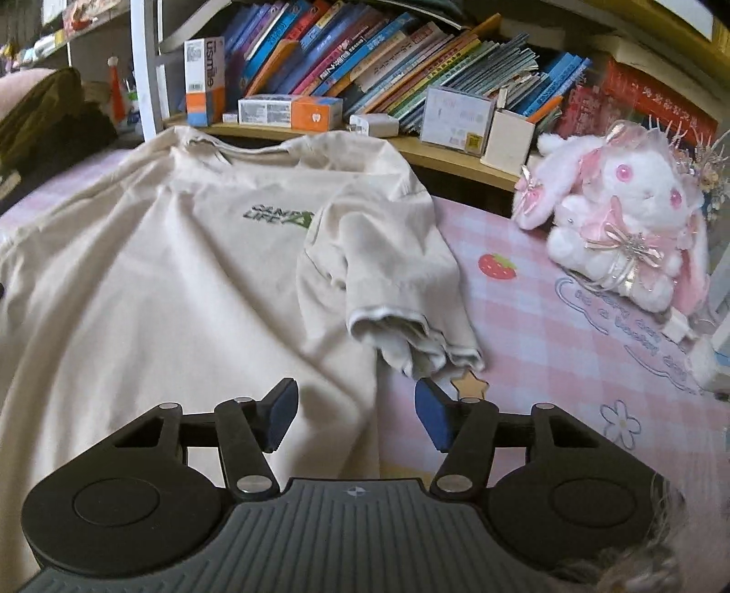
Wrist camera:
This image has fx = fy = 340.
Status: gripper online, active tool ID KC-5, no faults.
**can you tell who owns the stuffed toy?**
No, a photo can't show that.

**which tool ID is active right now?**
The active tool ID is KC-5.

**From where this photo was taken, how far away is the spot at pixel (474, 152)? Tell me briefly.**
About 38.9 cm.

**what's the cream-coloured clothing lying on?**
It's lying on a pink checked table covering.

**The plush rabbit at pixel (624, 223) is how far from the camera? Tell me briefly.**
Close to 23.5 cm.

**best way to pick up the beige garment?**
Pinch a fold and lift gently.

